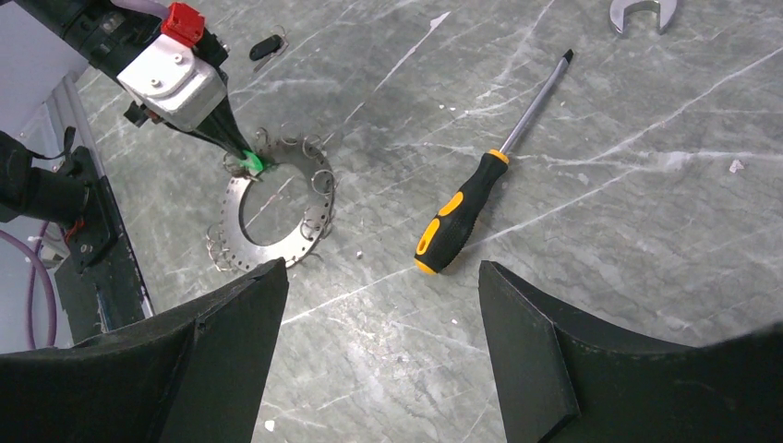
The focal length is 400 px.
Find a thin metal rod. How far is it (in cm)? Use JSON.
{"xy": [512, 140], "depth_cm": 30.5}
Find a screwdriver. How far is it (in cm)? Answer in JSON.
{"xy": [447, 234], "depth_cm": 28.2}
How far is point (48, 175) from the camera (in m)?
0.492
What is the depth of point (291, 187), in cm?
39.4
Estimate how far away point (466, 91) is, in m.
0.339
